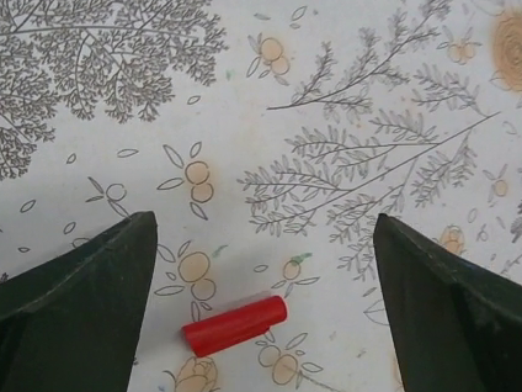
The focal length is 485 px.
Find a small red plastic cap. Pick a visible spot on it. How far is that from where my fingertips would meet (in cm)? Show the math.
Where the fingertips would meet: at (265, 227), depth ≈ 14.9 cm
Small red plastic cap: at (233, 325), depth ≈ 18.6 cm
Ahead = object depth − fingertip depth = 18.6 − 14.9 = 3.7 cm
Right of the fingertips ≈ -1.3 cm
Down from the fingertips ≈ 4.3 cm
Distance = √(ahead² + right² + down²) = √(3.7² + (-1.3)² + 4.3²) = 5.8 cm
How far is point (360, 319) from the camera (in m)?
0.22
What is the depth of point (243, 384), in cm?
19.6
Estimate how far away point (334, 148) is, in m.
0.22
